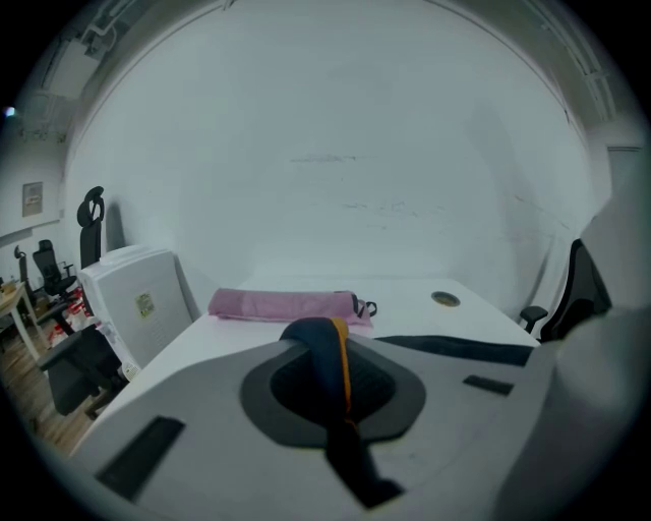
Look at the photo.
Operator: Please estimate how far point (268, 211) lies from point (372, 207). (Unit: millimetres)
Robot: 263mm
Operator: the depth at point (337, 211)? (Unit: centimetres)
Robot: 36.5cm
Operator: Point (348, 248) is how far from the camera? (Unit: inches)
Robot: 15.3in
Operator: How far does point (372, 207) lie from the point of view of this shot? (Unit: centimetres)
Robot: 35.9cm
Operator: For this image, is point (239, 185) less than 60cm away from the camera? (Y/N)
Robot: Y
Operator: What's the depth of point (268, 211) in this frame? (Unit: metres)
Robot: 0.367m
